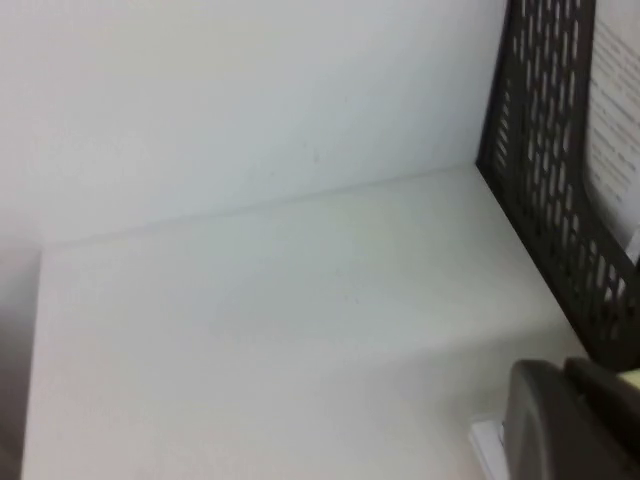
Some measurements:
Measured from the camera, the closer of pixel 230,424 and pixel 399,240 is pixel 230,424.
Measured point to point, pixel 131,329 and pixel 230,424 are 131 millimetres apart.
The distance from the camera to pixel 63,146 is 529 millimetres.
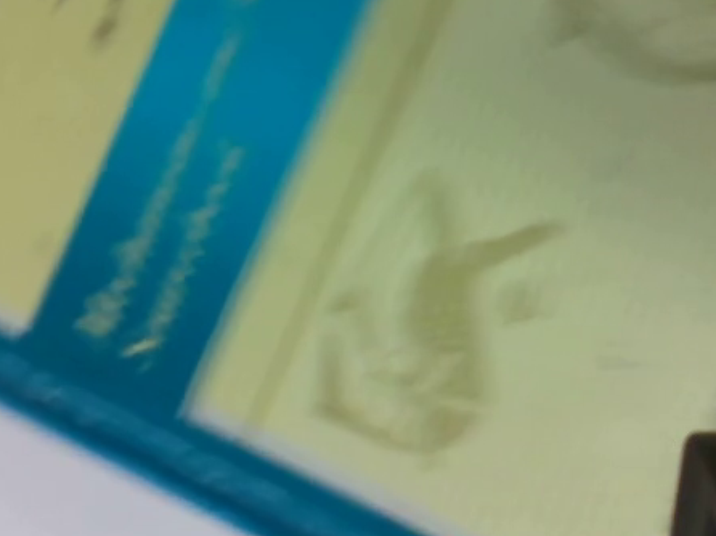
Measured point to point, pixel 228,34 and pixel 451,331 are 82 millimetres apart.
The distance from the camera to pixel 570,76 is 193 millimetres.
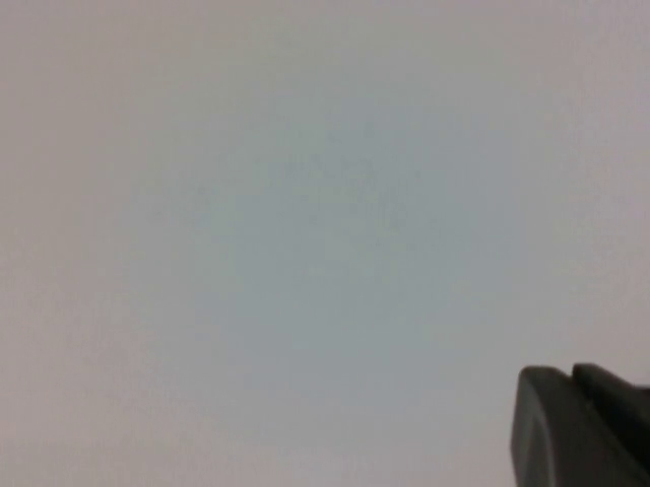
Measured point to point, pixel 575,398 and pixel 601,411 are 4 millimetres apart.
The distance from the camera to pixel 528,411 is 103 millimetres.
